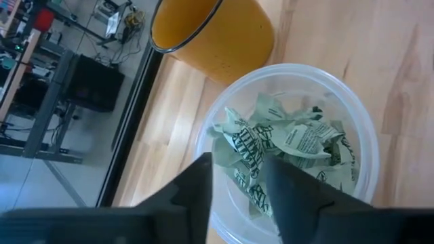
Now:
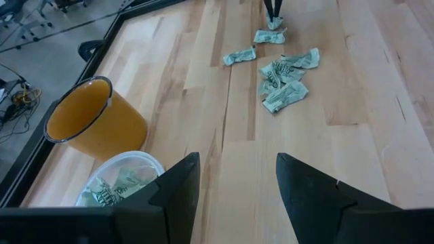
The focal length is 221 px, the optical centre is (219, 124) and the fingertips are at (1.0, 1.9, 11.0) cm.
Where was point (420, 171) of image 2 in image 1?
out of view
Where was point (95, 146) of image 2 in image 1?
[211, 59]
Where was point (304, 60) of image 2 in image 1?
out of view
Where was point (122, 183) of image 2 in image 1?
[262, 117]
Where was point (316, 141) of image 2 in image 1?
out of view
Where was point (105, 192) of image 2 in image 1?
[246, 134]
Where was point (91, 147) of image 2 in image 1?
[206, 60]
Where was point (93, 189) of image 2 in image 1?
[225, 128]
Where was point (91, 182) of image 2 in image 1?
[216, 112]
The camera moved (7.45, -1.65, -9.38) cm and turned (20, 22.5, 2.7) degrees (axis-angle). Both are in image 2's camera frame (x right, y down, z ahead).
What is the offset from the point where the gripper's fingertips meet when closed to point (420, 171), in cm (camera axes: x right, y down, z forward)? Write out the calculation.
In image 1: out of view, so can't triangulate
Depth ≈ 20.7 cm
Right of the camera ≈ 19.2 cm
Down from the camera ≈ 4.6 cm
From the fingertips = (right, down, depth) − fingertips = (19.2, 4.6, 20.7) − (1.0, 1.9, 11.0) = (18.2, 2.7, 9.7) cm
Is that point where the fingertips would close? no
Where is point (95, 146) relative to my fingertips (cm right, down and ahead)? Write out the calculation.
In image 1: (211, 59)
Lens distortion: small
Corrected for the turn = (211, 59) rotated by (-20, -22.5, -2.7) degrees = (118, 139)
Shift in x = 118 − 95 = 23 px
Pixels from centre = 118 − 219 = -101 px
Depth = (focal length × move right − pixels from centre × move ahead) / shift = (221 × 7.45 − (-101) × (-9.38)) / 23 = (1646.45 − 947.38) / 23 = 699.07 / 23 = 30.4 cm
Right of the camera ≈ -17.2 cm
Down from the camera ≈ 3.2 cm
From the fingertips = (right, down, depth) − fingertips = (-17.2, 3.2, 30.4) − (1.0, 1.9, 11.0) = (-18.2, 1.3, 19.4) cm
Is that point where the fingertips would close? no
